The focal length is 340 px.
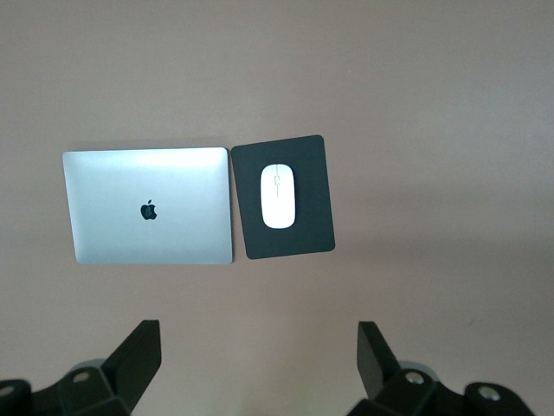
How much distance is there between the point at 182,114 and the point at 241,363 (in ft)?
1.598

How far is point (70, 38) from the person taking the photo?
1.891ft

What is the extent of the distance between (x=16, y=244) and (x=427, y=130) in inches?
31.24

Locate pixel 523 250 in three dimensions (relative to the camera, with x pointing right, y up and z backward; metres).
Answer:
(0.436, -0.070, -0.596)

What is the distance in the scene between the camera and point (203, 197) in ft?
1.971

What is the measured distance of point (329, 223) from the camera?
1.988ft

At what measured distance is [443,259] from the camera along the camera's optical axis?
606mm

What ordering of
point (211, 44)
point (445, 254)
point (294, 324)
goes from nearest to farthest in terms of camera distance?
point (211, 44)
point (445, 254)
point (294, 324)

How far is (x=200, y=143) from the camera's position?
595 mm

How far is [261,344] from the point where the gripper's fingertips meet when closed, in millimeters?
529

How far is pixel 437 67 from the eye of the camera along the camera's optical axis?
1.812 ft

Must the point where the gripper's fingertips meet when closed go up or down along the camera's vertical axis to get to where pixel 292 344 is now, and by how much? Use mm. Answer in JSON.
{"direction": "down", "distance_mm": 196}

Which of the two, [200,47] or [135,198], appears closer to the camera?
[200,47]

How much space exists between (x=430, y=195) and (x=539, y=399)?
0.456 meters

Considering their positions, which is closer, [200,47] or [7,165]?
[200,47]

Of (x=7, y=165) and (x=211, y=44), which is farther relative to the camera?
(x=7, y=165)

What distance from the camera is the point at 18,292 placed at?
66.4 cm

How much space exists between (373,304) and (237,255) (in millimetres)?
271

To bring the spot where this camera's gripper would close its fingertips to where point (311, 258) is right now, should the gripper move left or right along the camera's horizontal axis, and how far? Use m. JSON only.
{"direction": "right", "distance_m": 0.068}

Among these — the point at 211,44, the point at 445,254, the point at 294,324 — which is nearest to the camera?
the point at 211,44

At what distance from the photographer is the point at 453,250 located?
60.3cm

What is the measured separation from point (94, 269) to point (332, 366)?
500mm

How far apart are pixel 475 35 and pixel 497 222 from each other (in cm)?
31.6

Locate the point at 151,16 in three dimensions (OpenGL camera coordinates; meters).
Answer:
(-0.218, 0.331, -0.563)

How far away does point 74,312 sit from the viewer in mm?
665

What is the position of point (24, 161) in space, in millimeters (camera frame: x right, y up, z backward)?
(-474, 93, -618)

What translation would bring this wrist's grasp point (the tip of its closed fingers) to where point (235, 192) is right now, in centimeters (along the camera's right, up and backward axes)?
(-6.9, 9.6, -44.2)
